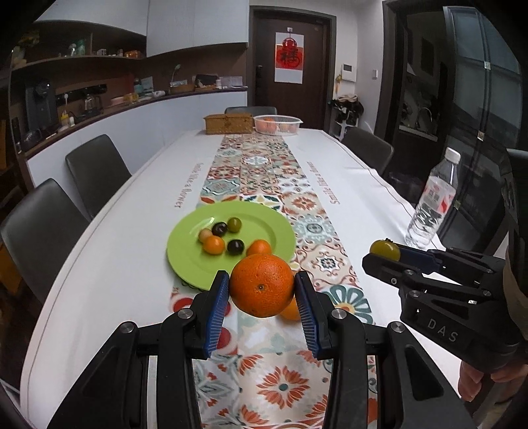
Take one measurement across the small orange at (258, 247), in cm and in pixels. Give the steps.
Actual size: about 3.4 cm
Opposite edges: (247, 248), (270, 246)
Apparent size = sqrt((270 - 247)^2 + (248 - 246)^2) = 23 px
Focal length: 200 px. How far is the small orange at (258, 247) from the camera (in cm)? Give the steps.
Distance from the camera = focal length * actual size / apparent size = 200 * 3.4 / 23 = 29.6 cm
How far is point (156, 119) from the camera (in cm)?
154.6
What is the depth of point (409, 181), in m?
1.804
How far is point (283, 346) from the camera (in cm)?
21.4
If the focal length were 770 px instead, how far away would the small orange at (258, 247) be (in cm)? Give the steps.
Distance from the camera = focal length * actual size / apparent size = 770 * 3.4 / 23 = 113.8 cm
